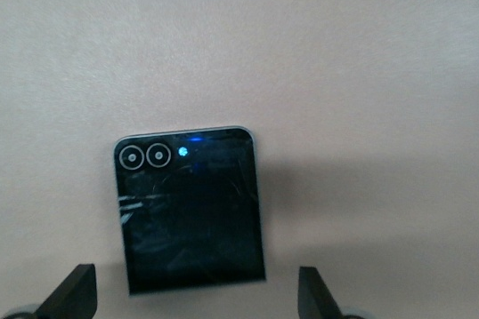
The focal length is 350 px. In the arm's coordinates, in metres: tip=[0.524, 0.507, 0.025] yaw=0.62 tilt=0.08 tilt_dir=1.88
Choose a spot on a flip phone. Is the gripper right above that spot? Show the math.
Flip phone: pixel (190, 211)
Where the gripper would land: (201, 258)
Offset right in the image: about -0.006 m
Offset up in the image: about 0.026 m
Image right, in the arm's axes = (cos(yaw), sin(yaw)) = (cos(0.62), sin(0.62)) = (0.814, 0.581)
Image up, in the arm's axes = (-sin(yaw), cos(yaw)) = (-0.581, 0.814)
Move = offset right * image right + offset up * image up = -0.006 * (0.814, 0.581) + 0.026 * (-0.581, 0.814) = (-0.020, 0.018) m
New position = tip + move = (0.524, 0.507) + (-0.020, 0.018) = (0.504, 0.525) m
Distance to move = sqrt((-0.020)^2 + 0.018^2) = 0.027 m
Lined up (within 0.02 m)? 0.027 >= 0.02, so no
